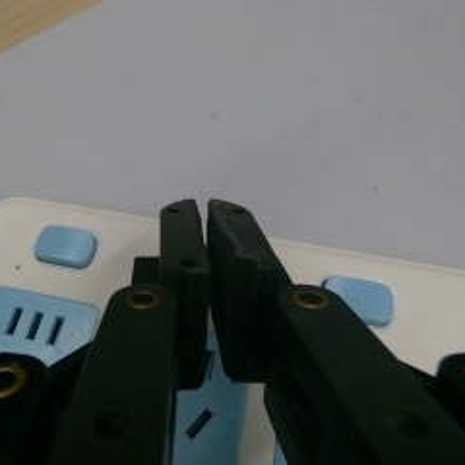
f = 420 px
Would moving the blue button at 64,245 rightward in the camera view bring it horizontally closer to the strip?
yes
From the camera's view, the space between the blue button at 64,245 and the strip lies on which side of the strip, left or right?
left
